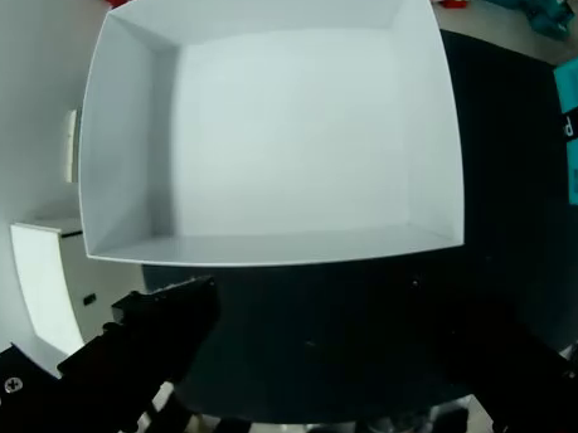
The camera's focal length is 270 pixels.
Estimate how far from the lens the point at (396, 193) is.
around 333 mm
Depth check: is the point at (263, 20) in front of the point at (304, 387) from the camera's point of view?
yes
From the camera's point of view, which is nearer: the point at (447, 249) or the point at (223, 9)?
the point at (223, 9)
